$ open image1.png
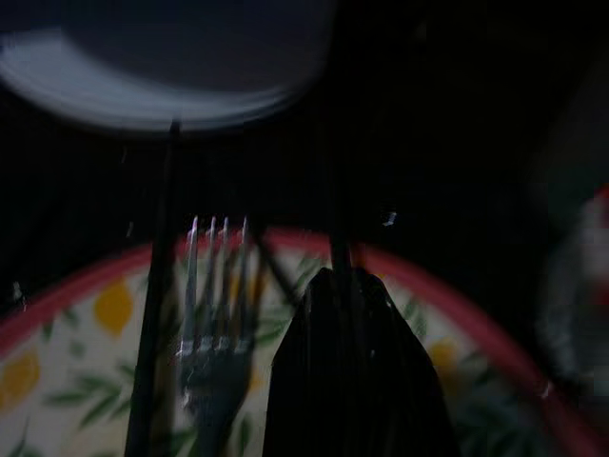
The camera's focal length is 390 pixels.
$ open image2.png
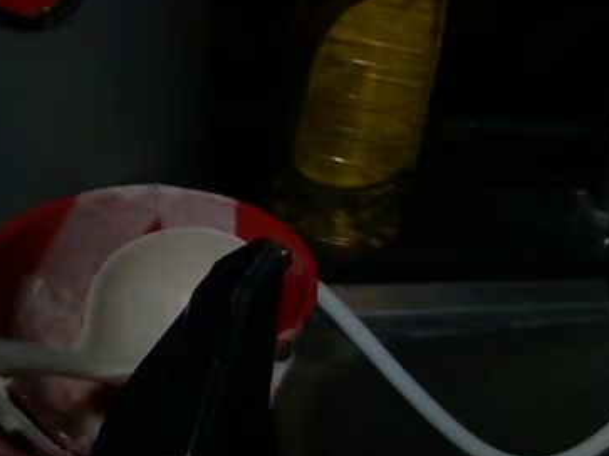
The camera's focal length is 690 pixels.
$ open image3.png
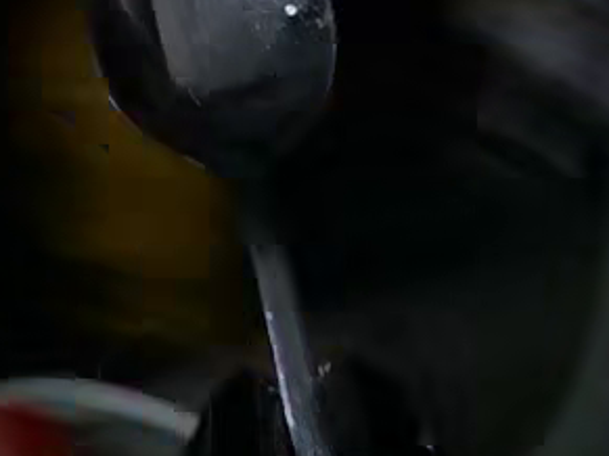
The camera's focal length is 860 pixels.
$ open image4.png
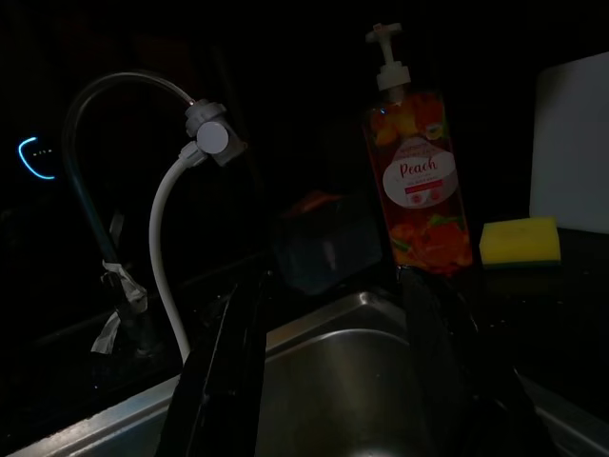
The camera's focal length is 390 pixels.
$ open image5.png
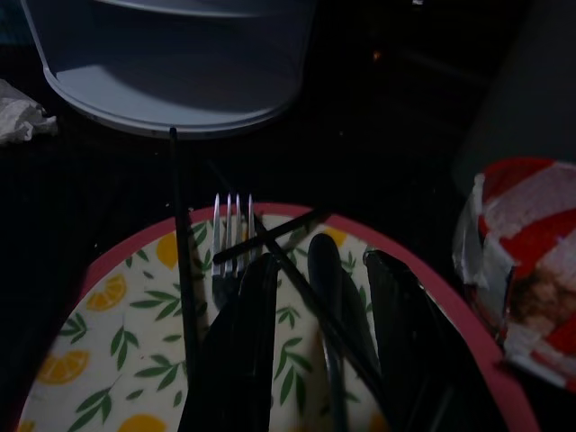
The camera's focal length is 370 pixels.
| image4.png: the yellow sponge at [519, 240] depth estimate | 426 mm |
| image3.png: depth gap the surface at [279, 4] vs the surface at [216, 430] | 32 mm |
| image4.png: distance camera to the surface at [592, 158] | 447 mm |
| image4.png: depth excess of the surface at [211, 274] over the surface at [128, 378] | 106 mm |
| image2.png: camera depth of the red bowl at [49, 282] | 299 mm |
